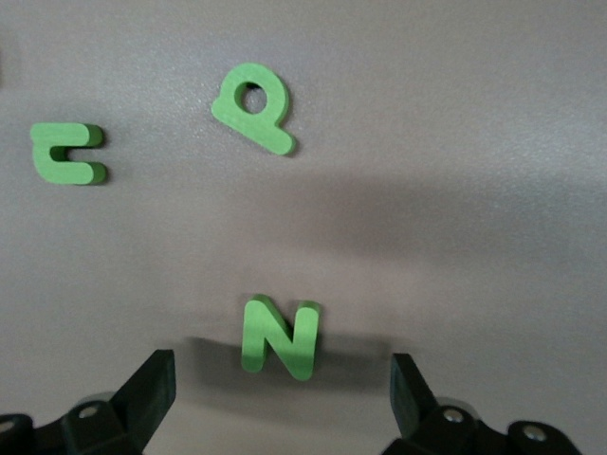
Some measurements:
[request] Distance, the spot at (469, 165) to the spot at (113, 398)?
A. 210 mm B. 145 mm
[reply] B
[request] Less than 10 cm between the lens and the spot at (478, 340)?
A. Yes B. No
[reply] B
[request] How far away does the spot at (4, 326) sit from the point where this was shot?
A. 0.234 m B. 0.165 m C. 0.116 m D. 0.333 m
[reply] B
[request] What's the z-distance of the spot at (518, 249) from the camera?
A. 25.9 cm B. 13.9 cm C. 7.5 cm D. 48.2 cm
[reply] B
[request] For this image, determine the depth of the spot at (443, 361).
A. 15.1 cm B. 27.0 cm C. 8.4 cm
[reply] A
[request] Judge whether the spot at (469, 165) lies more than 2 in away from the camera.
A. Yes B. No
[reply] A
